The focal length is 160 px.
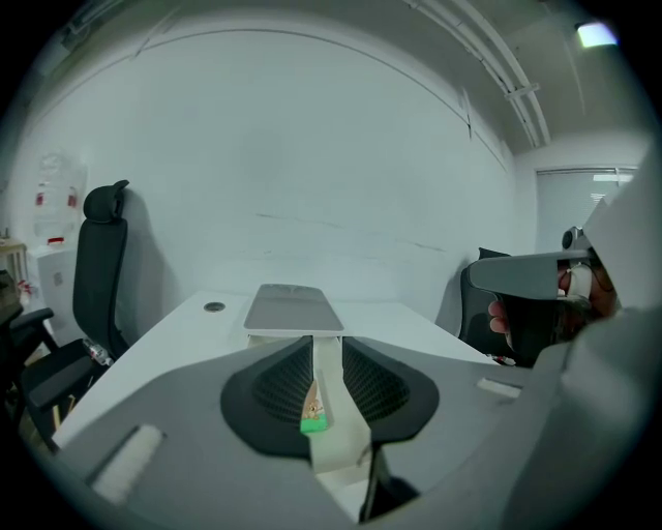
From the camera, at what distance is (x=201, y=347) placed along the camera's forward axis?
0.261 meters

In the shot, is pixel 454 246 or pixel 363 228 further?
pixel 454 246

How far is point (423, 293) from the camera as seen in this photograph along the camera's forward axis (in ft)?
2.644

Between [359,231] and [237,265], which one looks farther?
[359,231]

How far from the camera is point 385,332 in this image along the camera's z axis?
1.504ft

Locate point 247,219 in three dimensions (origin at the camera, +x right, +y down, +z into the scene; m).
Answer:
(-0.299, -0.153, 0.513)

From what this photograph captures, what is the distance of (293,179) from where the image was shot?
53.1 cm

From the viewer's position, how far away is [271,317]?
0.299 metres

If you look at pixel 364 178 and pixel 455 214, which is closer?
pixel 364 178

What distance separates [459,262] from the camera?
867 mm

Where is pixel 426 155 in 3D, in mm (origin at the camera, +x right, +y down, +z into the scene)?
(524, -583, 675)

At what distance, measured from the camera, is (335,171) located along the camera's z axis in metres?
0.566

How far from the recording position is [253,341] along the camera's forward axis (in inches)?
9.71

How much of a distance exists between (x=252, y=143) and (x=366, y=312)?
0.784 meters

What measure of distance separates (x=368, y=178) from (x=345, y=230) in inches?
9.81

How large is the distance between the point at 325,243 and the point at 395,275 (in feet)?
1.258

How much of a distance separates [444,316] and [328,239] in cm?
97.8

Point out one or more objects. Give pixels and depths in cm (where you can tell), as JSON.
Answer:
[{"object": "bandage box", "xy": [312, 412]}, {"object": "lid", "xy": [294, 307], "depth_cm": 36.0}]
